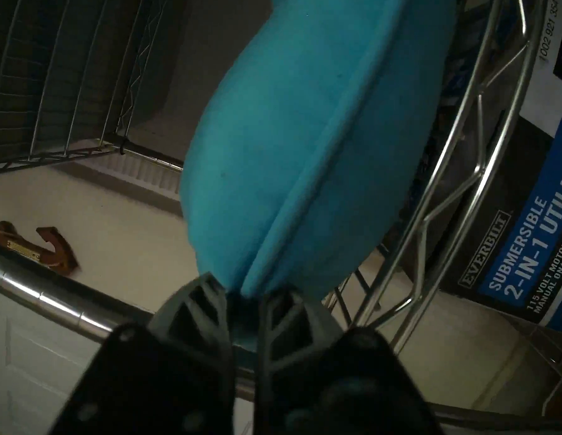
closer one (the spot at pixel (x=154, y=166), the cushion @ (x=316, y=101)) = cushion @ (x=316, y=101)
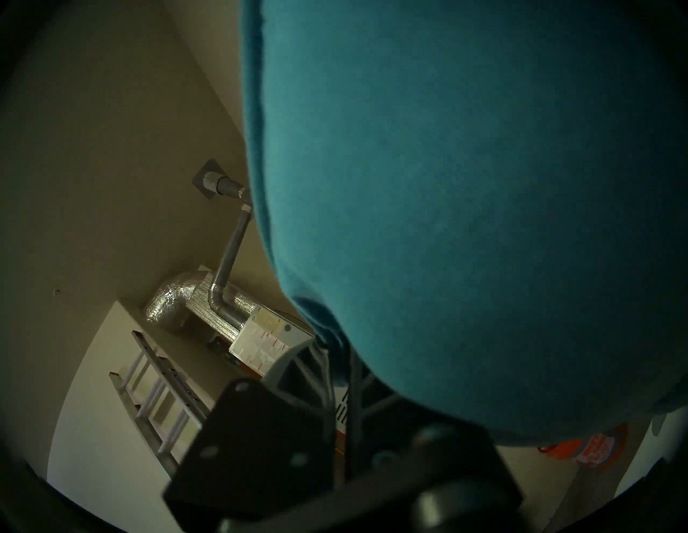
closer one (the spot at pixel (x=190, y=289), the spot at pixel (x=129, y=377)) = spot at pixel (x=129, y=377)
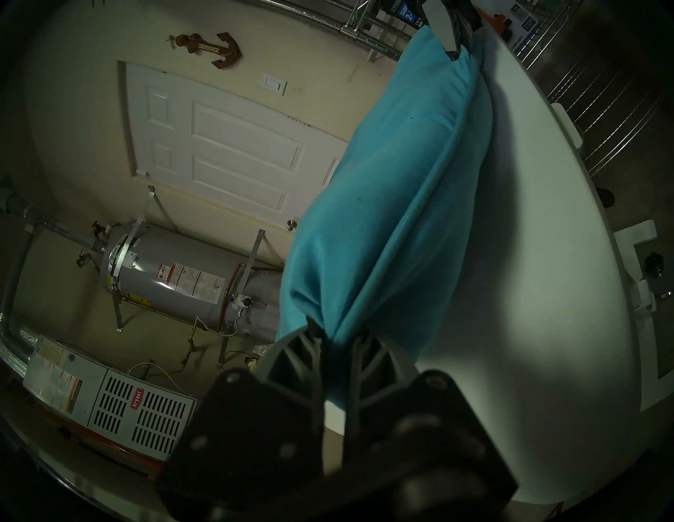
closer one (the tabletop @ (x=528, y=254), the spot at pixel (x=264, y=100)) = tabletop @ (x=528, y=254)
